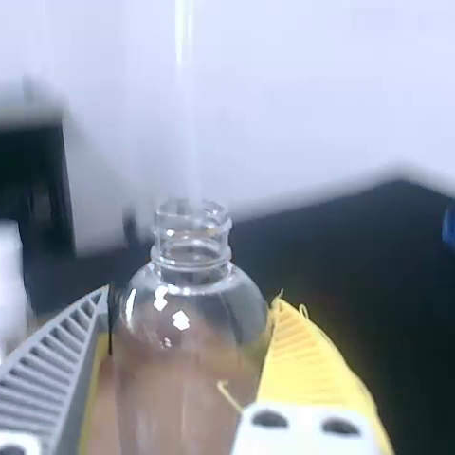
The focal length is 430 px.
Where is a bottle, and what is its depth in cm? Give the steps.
Position in the image: (192, 329)
Endpoints: (114, 327), (271, 327)
Span in pixels = 271 - 114 = 157 px
Actual span ≈ 4.2 cm
Depth = focal length · actual span / span in pixels = 430 · 4.2 / 157 = 11.5 cm
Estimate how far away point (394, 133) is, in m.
0.806
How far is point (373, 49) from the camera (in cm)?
81.9
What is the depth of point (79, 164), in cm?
174.1
